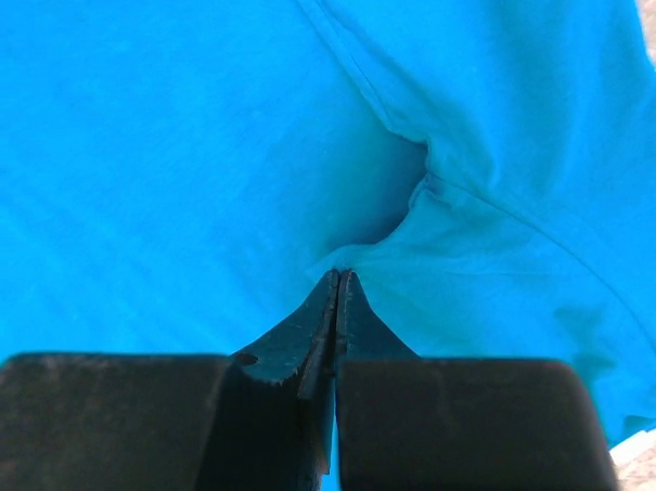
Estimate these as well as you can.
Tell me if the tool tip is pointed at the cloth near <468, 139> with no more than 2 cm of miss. No.
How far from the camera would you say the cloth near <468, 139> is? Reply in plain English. The cloth near <468, 139> sits about 16.9 cm away.
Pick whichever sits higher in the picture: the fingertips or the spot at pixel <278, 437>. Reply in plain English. In the picture, the fingertips appear higher than the spot at pixel <278, 437>.
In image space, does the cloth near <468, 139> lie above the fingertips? Yes.
